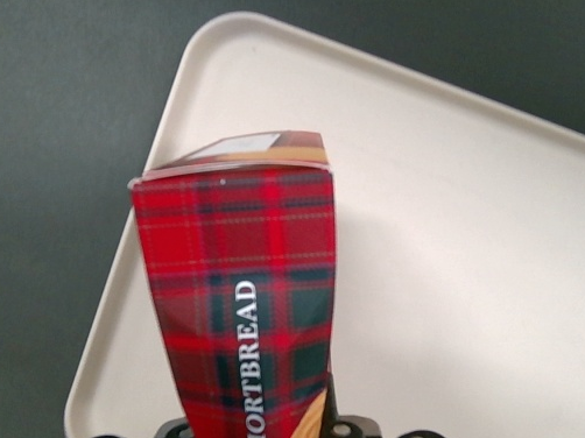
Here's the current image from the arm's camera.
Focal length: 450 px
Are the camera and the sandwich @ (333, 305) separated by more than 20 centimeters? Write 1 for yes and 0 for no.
I don't see the sandwich anywhere in the frame.
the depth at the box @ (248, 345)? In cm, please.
9.3 centimeters.
